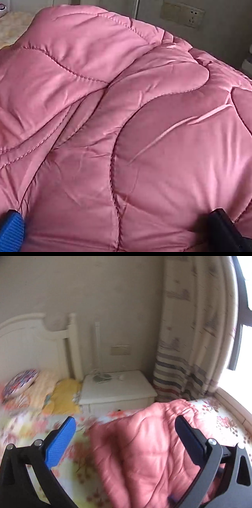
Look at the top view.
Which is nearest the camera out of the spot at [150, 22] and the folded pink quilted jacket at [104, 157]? the folded pink quilted jacket at [104, 157]
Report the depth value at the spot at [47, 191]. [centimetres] approx. 11.5 centimetres
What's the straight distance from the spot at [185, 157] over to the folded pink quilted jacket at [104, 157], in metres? approx. 0.040 metres
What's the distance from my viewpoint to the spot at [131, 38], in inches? approx. 7.4 inches
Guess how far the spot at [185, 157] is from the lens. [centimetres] approx. 11.8 centimetres
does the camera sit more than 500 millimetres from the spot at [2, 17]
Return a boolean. true
